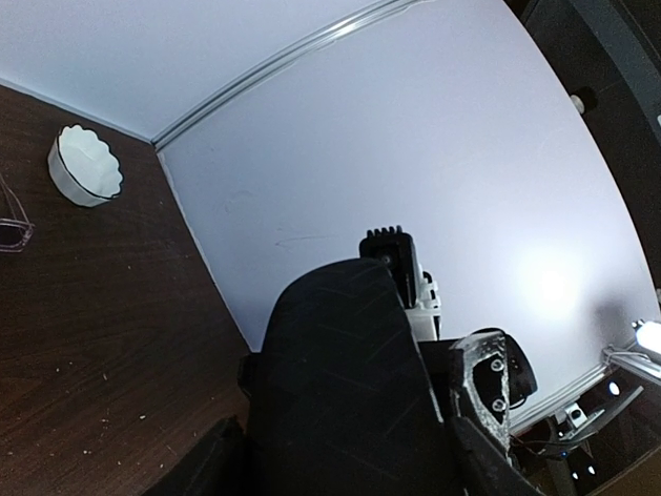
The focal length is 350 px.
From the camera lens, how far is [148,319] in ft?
1.56

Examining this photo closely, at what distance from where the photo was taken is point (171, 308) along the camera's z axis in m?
0.55

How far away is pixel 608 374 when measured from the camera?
24.89 inches

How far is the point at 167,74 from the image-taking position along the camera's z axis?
61.5 cm

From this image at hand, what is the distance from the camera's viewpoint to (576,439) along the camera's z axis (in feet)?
1.74

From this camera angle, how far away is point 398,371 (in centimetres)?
10.0

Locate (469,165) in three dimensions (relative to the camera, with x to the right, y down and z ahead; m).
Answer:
(0.301, -0.181, 0.718)

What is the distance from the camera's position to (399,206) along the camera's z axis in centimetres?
74.1

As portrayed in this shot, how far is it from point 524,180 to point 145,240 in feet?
2.57

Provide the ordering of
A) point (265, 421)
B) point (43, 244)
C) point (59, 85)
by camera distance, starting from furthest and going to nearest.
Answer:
point (59, 85), point (43, 244), point (265, 421)

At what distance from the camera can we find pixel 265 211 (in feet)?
2.58

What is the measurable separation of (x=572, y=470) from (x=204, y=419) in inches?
185.67

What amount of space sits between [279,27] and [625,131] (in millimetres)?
2346

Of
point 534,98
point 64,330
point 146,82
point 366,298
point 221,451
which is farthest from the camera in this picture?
point 534,98

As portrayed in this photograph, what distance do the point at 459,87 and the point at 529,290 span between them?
19.10 inches

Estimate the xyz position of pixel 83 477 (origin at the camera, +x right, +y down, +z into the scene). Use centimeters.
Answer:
(-24.5, 22.2, 23.8)

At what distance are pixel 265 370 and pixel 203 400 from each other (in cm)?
45.7

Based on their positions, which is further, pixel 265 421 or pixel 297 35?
pixel 297 35

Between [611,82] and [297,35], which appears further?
[611,82]

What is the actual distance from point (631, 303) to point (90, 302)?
108.7 cm

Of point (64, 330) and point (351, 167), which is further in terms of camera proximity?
point (351, 167)

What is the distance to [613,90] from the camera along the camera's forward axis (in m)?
1.68

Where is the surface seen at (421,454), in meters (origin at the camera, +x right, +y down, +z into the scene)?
(0.023, 0.052, 0.077)
